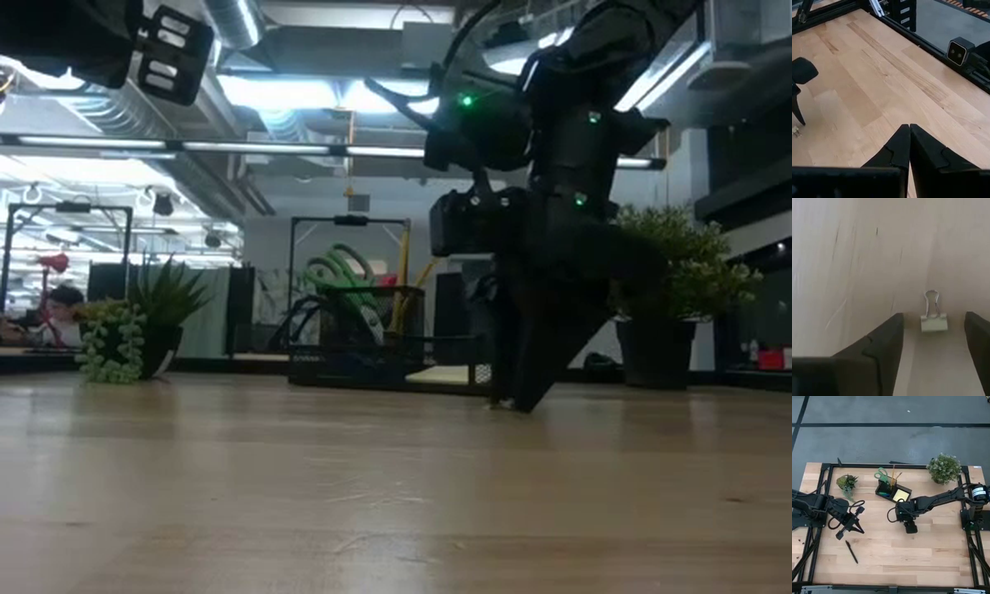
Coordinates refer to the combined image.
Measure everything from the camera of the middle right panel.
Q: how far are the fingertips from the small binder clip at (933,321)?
0.3 inches

